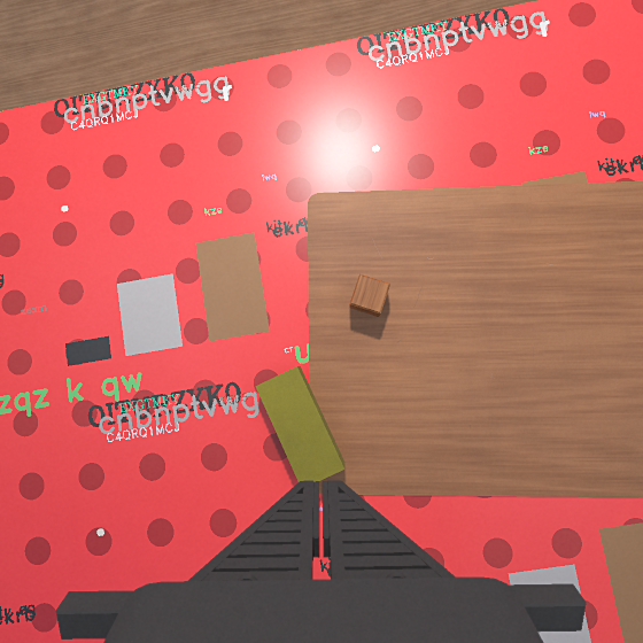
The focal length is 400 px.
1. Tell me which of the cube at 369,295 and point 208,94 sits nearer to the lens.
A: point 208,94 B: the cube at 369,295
B: the cube at 369,295
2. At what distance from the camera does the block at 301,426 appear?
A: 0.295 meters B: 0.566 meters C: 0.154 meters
A: 0.295 meters
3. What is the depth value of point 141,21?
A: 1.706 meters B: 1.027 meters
B: 1.027 meters
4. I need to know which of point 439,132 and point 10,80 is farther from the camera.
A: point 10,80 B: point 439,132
A: point 10,80
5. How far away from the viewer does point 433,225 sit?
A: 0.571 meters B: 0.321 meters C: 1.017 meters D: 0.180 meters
B: 0.321 meters
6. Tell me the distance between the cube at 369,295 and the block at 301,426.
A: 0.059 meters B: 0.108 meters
B: 0.108 meters
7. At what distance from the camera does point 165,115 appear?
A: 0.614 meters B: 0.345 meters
B: 0.345 meters
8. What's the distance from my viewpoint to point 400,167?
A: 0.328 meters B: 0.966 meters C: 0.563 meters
A: 0.328 meters
